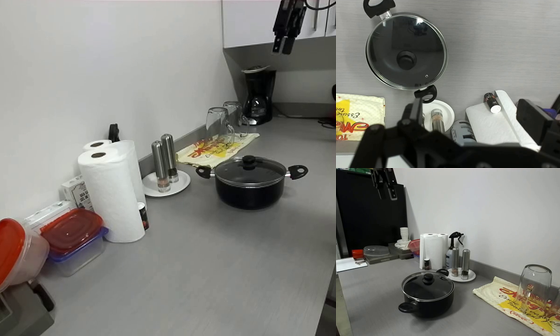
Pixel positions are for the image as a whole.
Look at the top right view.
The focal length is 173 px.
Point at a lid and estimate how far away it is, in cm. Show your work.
Pixel: (387, 68)
Endpoints: (378, 24), (434, 80)
Size in the image = sqrt((434 - 378)^2 + (80 - 24)^2) = 79 px
Actual size: about 24.1 cm
Depth = focal length * actual size / size in the image = 173 * 24.1 / 79 = 52.8 cm
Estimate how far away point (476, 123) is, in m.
0.696
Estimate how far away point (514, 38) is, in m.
0.639
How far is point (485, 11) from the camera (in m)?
0.582
